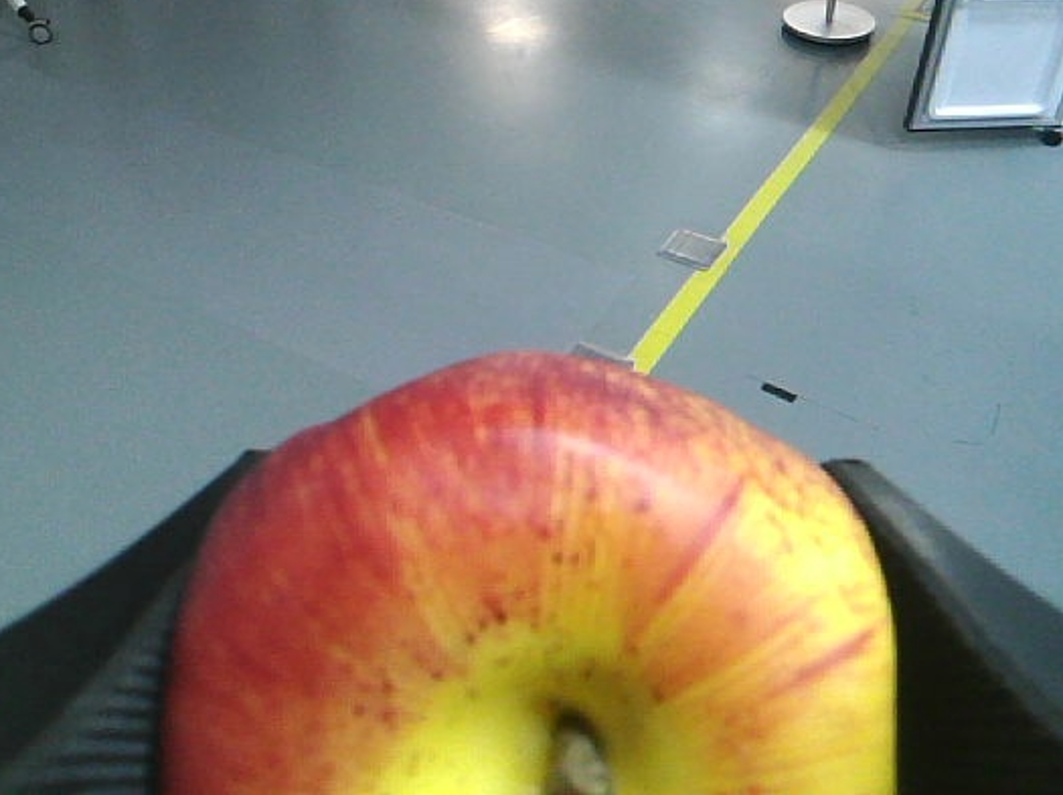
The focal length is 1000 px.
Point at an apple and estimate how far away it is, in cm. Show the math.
Location: (537, 573)
Edge pixels: (193, 573), (879, 573)
Size in pixels = 879 - 193 = 686 px
Physical size ≈ 6.2 cm
Depth = focal length · physical size / size in pixels = 1000 · 6.2 / 686 = 9.0 cm
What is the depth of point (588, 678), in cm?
8.4
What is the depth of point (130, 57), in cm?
281.2
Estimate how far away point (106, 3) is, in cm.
311.3
